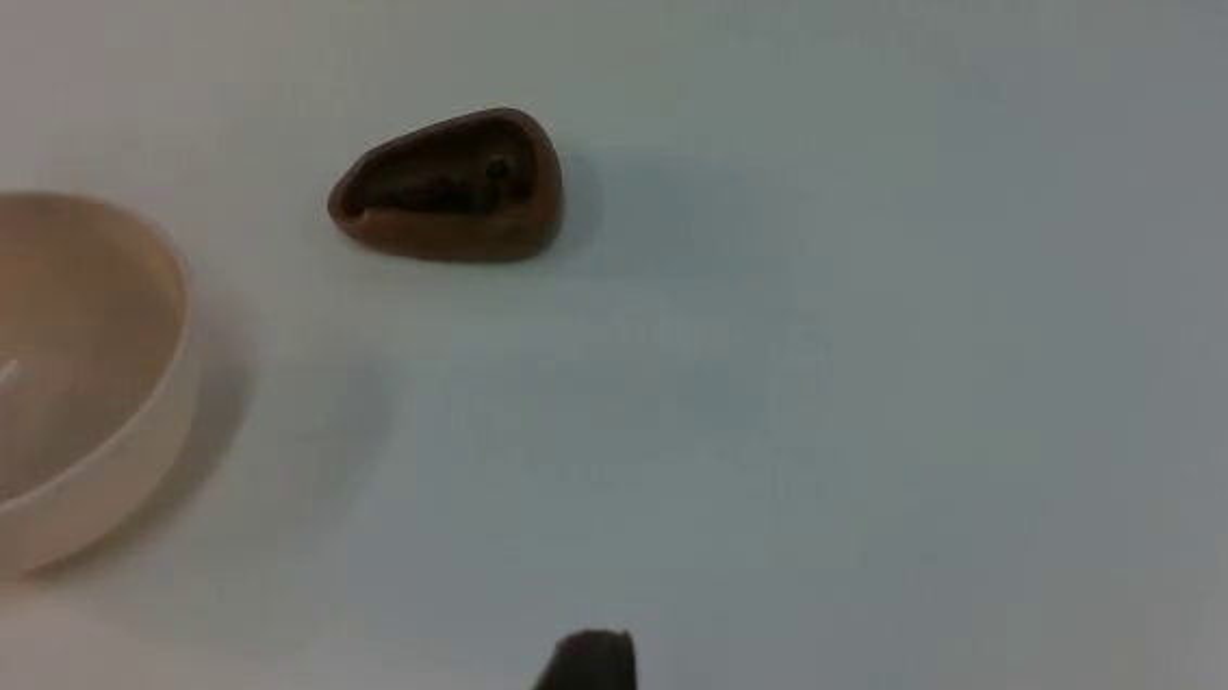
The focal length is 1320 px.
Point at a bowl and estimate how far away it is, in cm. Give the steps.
Pixel: (77, 374)
Edge pixels: (100, 200), (100, 539)
Size in pixels = 539 - 200 = 339 px
Physical size ≈ 12.2 cm
Depth = focal length × physical size / size in pixels = 1320 × 12.2 / 339 = 47.5 cm
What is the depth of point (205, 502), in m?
0.467
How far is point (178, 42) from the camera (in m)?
0.643
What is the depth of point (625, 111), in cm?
59.9
